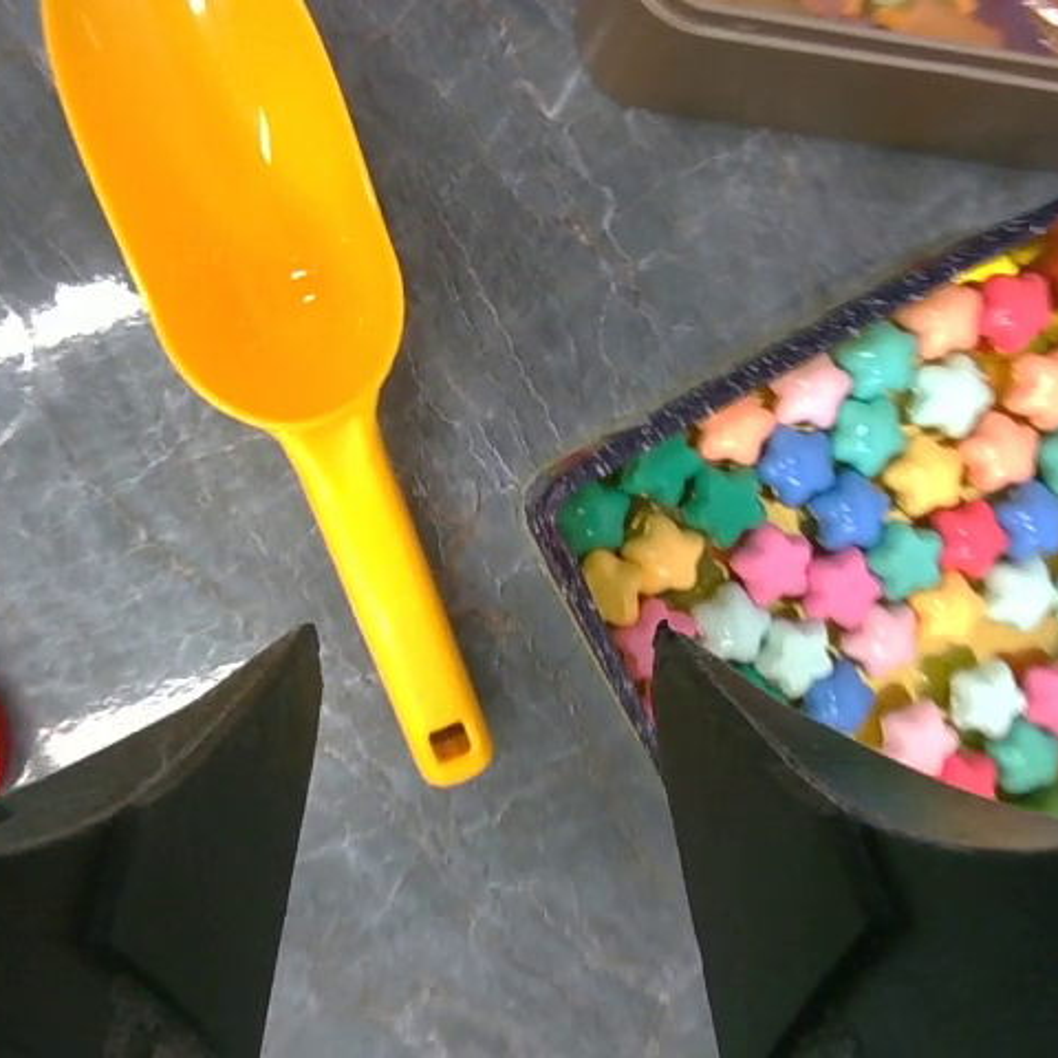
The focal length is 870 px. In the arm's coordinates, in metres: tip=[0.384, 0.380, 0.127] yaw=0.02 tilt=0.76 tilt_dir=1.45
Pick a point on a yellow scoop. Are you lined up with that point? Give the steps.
Yellow scoop: at (203, 104)
Going straight down, the gripper lands at: (439, 558)
Error right in the picture ≈ -0.058 m
Error up in the picture ≈ 0.117 m
Picture right, in the arm's axes = (cos(yaw), sin(yaw)) = (cos(0.02), sin(0.02)) = (1.000, 0.020)
Picture up, in the arm's axes = (-sin(yaw), cos(yaw)) = (-0.020, 1.000)
Move = error right × picture right + error up × picture up = -0.058 × (1.000, 0.020) + 0.117 × (-0.020, 1.000) = (-0.060, 0.116) m
Target = tip + move = (0.384, 0.380) + (-0.060, 0.116) = (0.324, 0.496) m
Distance to move = √((-0.060)² + 0.116²) = 0.131 m
Lined up (within 0.02 m)? 0.131 ≥ 0.02, so no
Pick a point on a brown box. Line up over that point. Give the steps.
Brown box: at (728, 60)
Going straight down, the gripper lands at: (439, 558)
Error right in the picture ≈ 0.069 m
Error up in the picture ≈ 0.127 m
Picture right, in the arm's axes = (cos(yaw), sin(yaw)) = (cos(0.02), sin(0.02)) = (1.000, 0.020)
Picture up, in the arm's axes = (-sin(yaw), cos(yaw)) = (-0.020, 1.000)
Move = error right × picture right + error up × picture up = 0.069 × (1.000, 0.020) + 0.127 × (-0.020, 1.000) = (0.066, 0.128) m
Target = tip + move = (0.384, 0.380) + (0.066, 0.128) = (0.450, 0.508) m
Distance to move = √(0.066² + 0.128²) = 0.144 m
Lined up before moving (within 0.02 m)? 0.144 ≥ 0.02, so no
